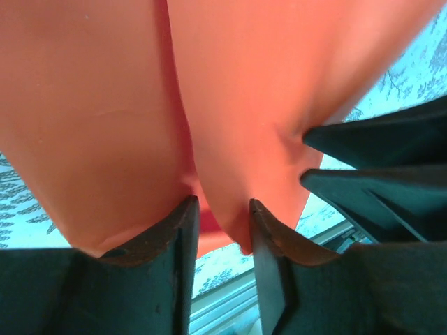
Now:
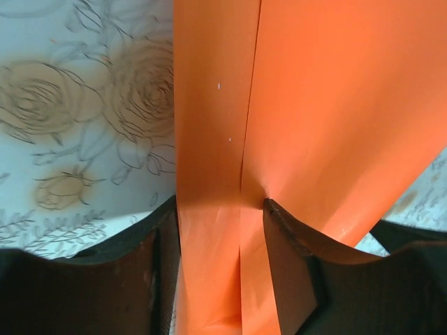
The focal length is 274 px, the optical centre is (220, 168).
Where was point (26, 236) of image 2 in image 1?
out of view
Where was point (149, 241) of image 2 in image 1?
on the gripper
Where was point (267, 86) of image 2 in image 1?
out of view
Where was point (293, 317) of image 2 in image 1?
on the gripper
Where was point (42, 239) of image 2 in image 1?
out of view
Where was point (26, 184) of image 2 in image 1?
out of view
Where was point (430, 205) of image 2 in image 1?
hidden
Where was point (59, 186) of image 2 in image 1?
out of view
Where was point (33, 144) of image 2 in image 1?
out of view
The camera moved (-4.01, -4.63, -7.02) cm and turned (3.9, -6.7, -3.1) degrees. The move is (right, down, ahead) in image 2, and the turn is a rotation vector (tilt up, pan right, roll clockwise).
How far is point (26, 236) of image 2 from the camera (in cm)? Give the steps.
In image 1: out of view, so can't triangulate
Depth by eye ~ 11.8 cm
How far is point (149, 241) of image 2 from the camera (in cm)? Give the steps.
In image 1: it moves with the camera, so can't triangulate
Depth by eye ~ 8.6 cm
